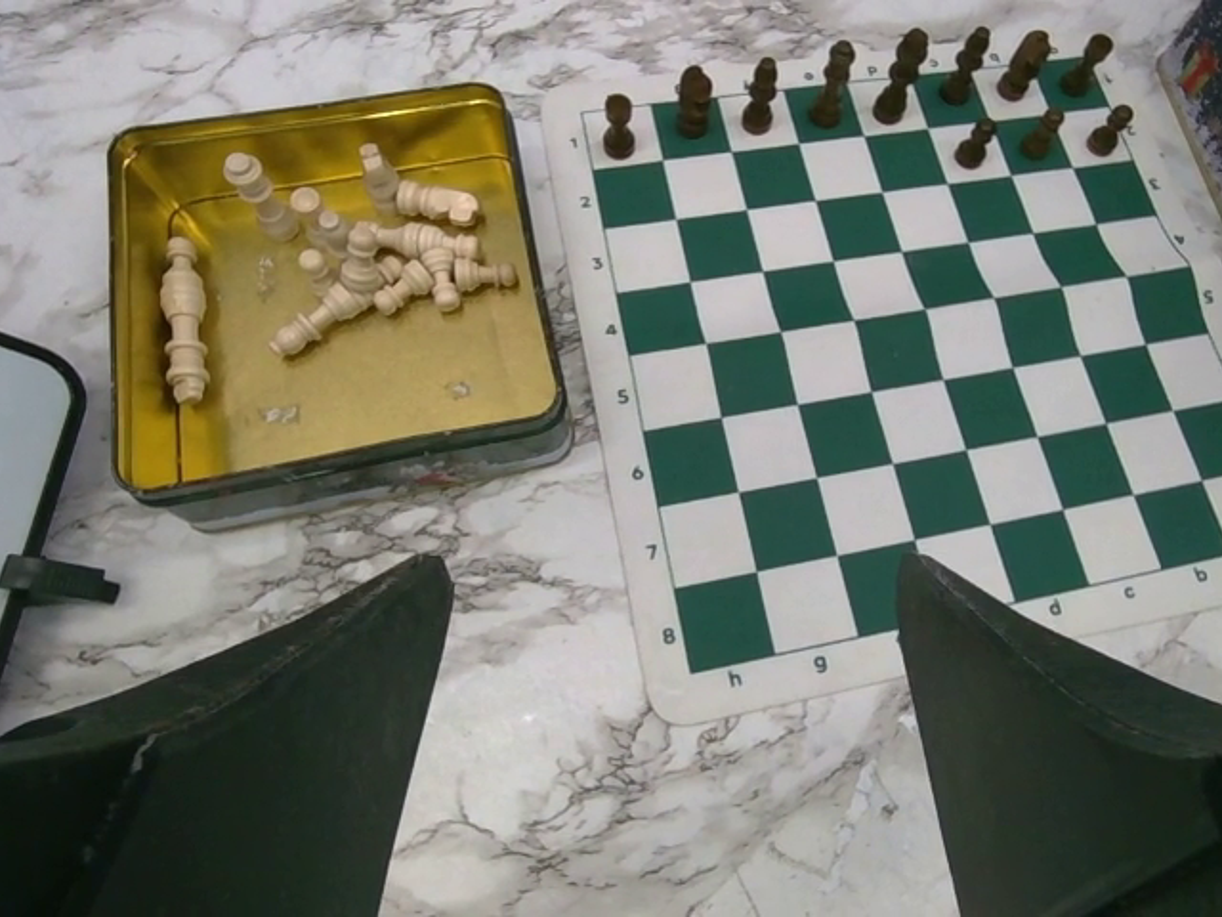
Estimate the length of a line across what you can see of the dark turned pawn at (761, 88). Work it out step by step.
Actual size ≈ 4.1 cm
Edge pixels: (755, 134), (766, 59)
Size in pixels = √((766 - 755)² + (134 - 59)²) = 76 px
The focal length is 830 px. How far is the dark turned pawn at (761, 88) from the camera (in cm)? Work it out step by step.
Depth = focal length · actual size / size in pixels = 830 · 4.1 / 76 = 44.8 cm
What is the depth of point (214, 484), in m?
0.311
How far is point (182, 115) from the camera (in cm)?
42.2
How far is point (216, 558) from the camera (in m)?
0.350
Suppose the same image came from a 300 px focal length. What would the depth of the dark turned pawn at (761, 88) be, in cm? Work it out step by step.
Depth = focal length · actual size / size in pixels = 300 · 4.1 / 76 = 16.2 cm
